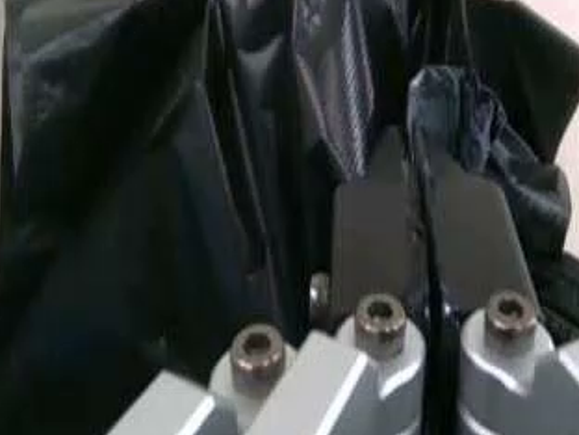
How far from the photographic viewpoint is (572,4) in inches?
15.60

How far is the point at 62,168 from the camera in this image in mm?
204

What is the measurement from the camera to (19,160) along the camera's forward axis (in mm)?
199

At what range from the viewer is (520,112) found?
32.5cm
